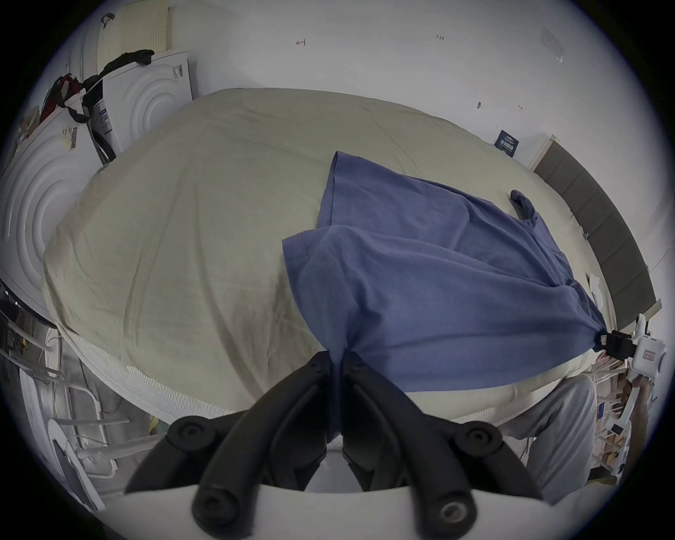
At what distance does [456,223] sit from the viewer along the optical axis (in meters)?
0.236

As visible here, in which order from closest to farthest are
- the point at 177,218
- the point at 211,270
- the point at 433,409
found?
1. the point at 433,409
2. the point at 211,270
3. the point at 177,218

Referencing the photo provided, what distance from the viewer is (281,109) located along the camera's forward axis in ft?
1.371

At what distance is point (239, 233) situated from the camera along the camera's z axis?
0.194 metres

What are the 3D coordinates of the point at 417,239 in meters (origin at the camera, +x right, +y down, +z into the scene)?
(0.089, -0.035, 0.210)

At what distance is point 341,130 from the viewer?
1.181ft

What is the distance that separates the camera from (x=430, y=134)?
48.6 centimetres

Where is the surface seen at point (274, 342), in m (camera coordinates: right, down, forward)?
(-0.051, 0.058, 0.148)

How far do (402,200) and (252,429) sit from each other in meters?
0.264

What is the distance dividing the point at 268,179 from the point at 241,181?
0.039m

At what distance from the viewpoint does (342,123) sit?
389 millimetres

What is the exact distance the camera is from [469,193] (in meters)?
0.314

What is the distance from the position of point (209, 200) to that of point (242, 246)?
0.100m

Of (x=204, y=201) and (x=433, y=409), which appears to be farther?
(x=204, y=201)

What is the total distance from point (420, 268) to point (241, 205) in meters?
0.214

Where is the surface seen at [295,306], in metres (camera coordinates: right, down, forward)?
(-0.036, 0.030, 0.165)

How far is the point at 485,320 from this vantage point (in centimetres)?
17.3

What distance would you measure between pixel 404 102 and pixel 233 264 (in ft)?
3.726

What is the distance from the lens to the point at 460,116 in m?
0.746

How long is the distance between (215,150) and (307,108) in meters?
0.322

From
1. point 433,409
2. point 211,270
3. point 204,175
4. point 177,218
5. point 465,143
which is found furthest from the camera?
point 465,143

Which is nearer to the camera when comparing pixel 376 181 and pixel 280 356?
pixel 280 356
